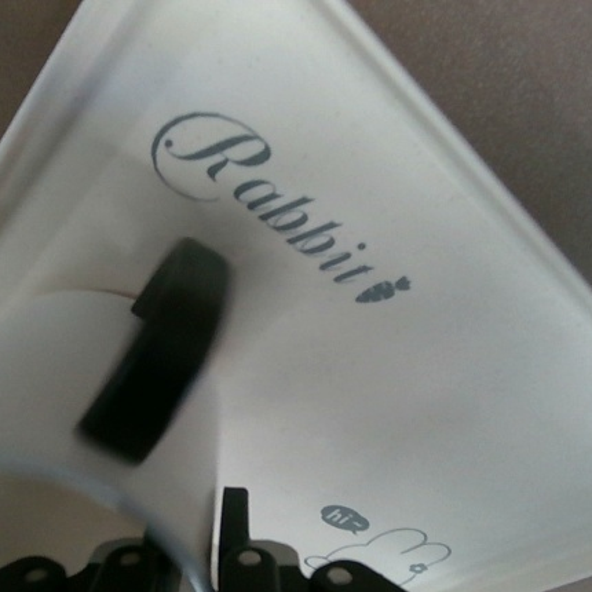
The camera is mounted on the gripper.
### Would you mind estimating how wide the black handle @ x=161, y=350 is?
The true width of the black handle @ x=161, y=350 is 1.9cm.

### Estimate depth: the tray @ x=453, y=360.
The distance from the camera to the tray @ x=453, y=360 is 18.4cm.

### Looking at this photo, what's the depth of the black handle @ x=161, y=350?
In this image, the depth of the black handle @ x=161, y=350 is roughly 12.8cm.

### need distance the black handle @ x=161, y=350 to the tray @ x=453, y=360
As the crow flies, the black handle @ x=161, y=350 to the tray @ x=453, y=360 is 10.9cm.

